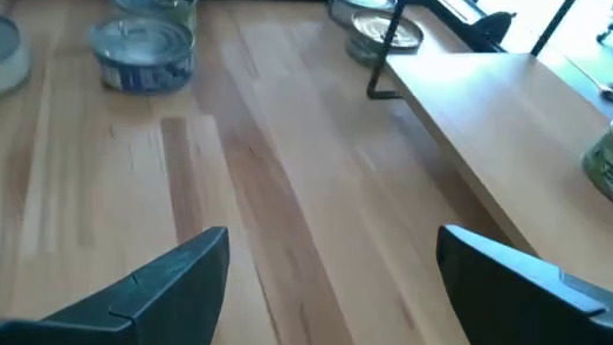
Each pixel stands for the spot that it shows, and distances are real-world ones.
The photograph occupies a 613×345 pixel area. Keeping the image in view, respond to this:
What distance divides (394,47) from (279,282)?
288 mm

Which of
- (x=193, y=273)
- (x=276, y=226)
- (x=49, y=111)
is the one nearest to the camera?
(x=193, y=273)

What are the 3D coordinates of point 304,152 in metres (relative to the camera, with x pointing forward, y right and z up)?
(0.318, -0.002, 0.017)

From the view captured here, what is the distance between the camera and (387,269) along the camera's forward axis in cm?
25.7

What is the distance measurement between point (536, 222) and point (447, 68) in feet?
0.591

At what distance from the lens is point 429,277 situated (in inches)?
10.19

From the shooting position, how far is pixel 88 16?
0.392m

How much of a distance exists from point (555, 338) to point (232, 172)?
0.807ft

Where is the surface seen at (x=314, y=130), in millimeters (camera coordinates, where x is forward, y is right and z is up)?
(339, 7, 37)

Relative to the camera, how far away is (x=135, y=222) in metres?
0.244

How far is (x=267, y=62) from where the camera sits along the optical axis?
39.9 cm

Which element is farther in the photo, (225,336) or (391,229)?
(391,229)

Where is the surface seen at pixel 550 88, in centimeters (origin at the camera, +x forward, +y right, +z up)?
(38.2, 24.5, 8.5)

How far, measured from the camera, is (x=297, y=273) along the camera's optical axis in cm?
24.2

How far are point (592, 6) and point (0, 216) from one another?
458.7 cm

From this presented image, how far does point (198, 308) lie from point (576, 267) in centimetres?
24.3

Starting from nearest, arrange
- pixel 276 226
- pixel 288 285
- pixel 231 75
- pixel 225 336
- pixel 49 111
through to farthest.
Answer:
pixel 225 336, pixel 288 285, pixel 276 226, pixel 49 111, pixel 231 75

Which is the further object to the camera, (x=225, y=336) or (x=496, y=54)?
(x=496, y=54)

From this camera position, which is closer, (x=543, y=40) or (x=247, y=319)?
(x=247, y=319)

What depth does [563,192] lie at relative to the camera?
0.277 meters

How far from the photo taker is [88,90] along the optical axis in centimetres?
31.8

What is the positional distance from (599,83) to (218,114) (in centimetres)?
293.9

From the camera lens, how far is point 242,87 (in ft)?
1.185
